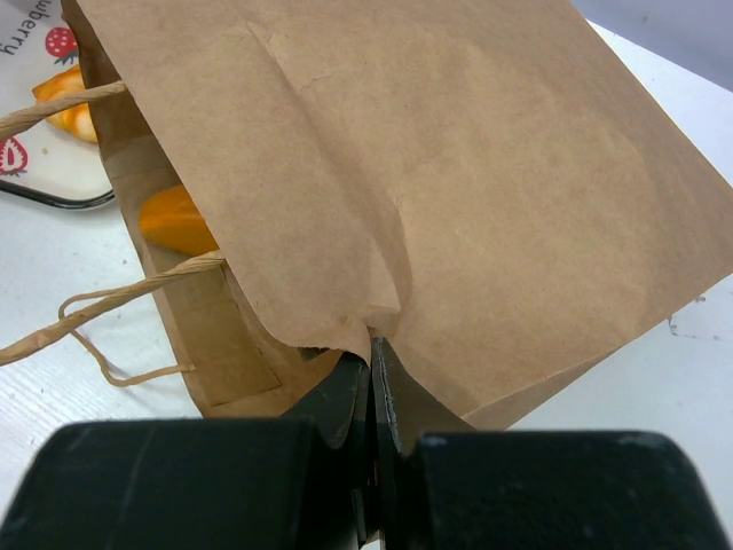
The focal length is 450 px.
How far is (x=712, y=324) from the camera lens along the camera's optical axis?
1.195 feet

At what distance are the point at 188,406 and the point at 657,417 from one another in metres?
0.34

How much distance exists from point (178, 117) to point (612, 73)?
0.23m

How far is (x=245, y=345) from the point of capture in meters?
0.28

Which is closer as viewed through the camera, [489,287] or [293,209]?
[293,209]

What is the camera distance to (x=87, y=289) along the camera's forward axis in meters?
0.33

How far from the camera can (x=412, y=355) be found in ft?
0.51

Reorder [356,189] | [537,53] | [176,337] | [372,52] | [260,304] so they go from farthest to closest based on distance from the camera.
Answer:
1. [176,337]
2. [537,53]
3. [372,52]
4. [356,189]
5. [260,304]

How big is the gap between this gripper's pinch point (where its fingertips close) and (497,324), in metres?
0.05

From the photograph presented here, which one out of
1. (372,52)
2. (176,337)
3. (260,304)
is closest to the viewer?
(260,304)

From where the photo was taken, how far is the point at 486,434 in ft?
0.11

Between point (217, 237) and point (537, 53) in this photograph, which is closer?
point (217, 237)

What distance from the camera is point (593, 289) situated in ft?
0.61

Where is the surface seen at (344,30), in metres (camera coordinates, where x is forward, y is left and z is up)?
(0.189, 0.013, 0.106)

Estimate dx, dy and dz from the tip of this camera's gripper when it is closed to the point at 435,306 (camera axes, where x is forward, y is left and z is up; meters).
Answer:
(0.016, -0.023, 0.009)

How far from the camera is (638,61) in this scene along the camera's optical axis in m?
0.45

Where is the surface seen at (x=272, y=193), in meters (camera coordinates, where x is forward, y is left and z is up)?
(0.139, 0.032, 0.027)

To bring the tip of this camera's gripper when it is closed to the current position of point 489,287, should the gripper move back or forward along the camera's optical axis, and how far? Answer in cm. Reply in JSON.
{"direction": "forward", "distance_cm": 2.5}

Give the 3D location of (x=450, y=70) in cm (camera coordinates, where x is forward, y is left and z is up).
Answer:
(20.1, -3.4, 9.5)

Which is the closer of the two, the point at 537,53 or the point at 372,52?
the point at 372,52

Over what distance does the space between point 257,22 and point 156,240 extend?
16.7 centimetres

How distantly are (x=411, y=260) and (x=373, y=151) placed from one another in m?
0.05

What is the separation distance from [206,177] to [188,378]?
17.8cm

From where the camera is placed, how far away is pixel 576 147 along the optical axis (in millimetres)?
206

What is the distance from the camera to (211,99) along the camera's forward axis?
0.15m

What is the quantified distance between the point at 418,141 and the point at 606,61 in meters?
0.14

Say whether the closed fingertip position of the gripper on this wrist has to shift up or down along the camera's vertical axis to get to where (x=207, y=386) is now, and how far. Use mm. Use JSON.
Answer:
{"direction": "down", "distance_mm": 43}
